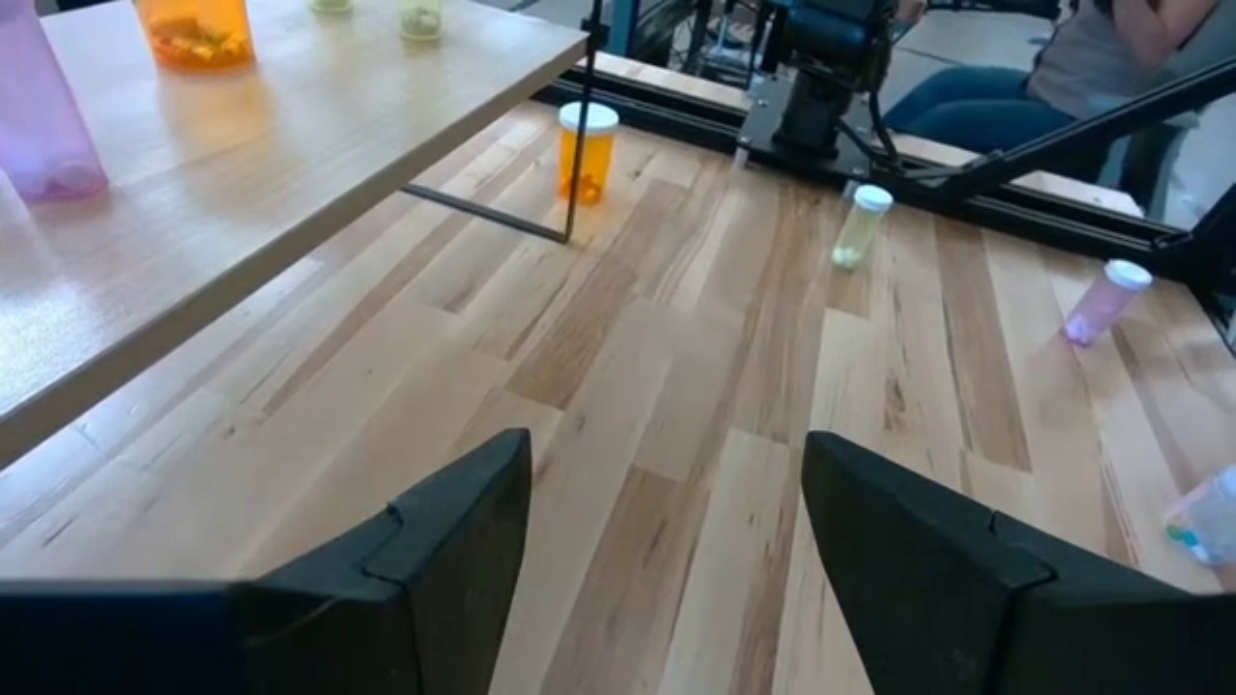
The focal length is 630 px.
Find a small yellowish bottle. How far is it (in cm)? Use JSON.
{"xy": [873, 199], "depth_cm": 46.4}
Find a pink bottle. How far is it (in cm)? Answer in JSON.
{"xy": [1126, 278], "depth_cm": 42.9}
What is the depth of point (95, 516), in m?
0.266
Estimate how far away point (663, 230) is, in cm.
50.4
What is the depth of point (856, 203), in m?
0.472
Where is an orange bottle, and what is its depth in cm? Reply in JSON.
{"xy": [199, 35], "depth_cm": 25.9}
